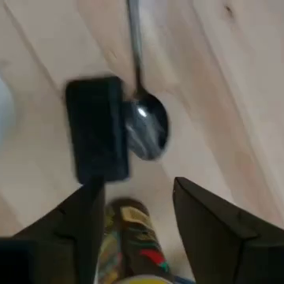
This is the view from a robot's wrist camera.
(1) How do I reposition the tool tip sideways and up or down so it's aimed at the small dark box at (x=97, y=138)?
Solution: 2.1 centimeters left, then 1.1 centimeters up
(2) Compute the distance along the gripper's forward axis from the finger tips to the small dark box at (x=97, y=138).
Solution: about 2.9 centimeters
